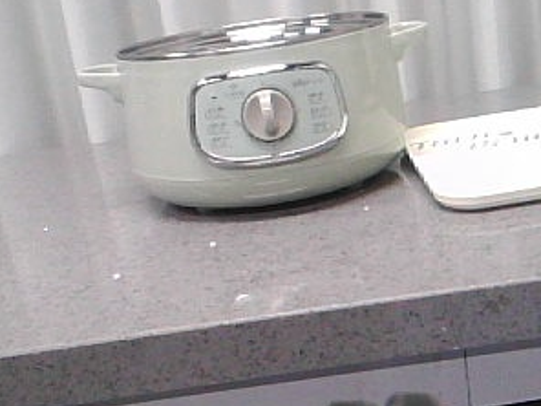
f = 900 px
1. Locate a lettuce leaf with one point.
I can't answer that: there isn't a lettuce leaf in the photo.
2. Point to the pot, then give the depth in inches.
x=258, y=114, 26.7 inches
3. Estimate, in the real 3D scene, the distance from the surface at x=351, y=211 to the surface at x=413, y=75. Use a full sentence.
A string stretched from the surface at x=351, y=211 to the surface at x=413, y=75 would measure 19.0 inches.
